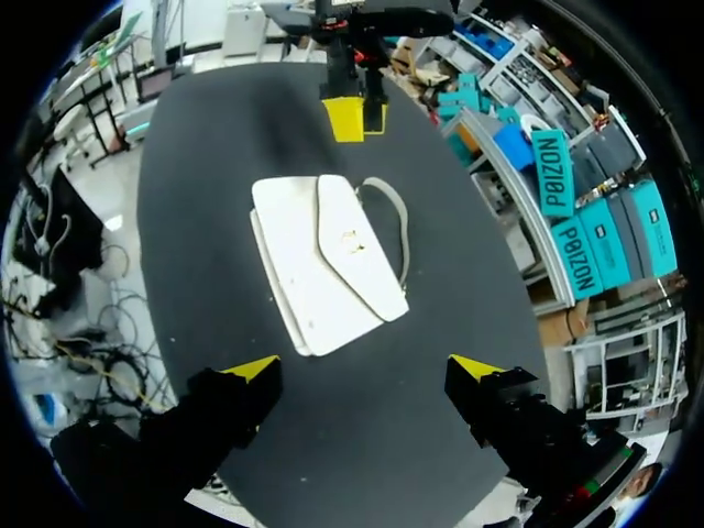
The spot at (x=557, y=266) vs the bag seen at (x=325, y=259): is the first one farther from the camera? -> Yes.
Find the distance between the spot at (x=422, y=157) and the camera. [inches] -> The camera is separated from the spot at (x=422, y=157) by 18.4 inches.
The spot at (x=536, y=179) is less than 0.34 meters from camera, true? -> No.
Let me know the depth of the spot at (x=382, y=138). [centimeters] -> The depth of the spot at (x=382, y=138) is 43.5 centimeters.
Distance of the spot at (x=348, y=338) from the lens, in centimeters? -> From the lens, the spot at (x=348, y=338) is about 22.9 centimeters away.
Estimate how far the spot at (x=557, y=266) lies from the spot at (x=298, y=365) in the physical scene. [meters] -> The Euclidean distance from the spot at (x=298, y=365) to the spot at (x=557, y=266) measures 1.015 meters.
